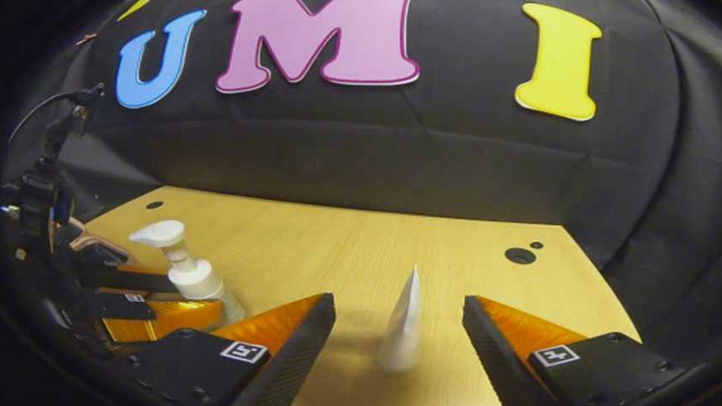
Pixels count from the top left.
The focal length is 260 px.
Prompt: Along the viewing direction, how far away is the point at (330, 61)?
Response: Around 374 mm

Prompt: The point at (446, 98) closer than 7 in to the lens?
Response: Nope

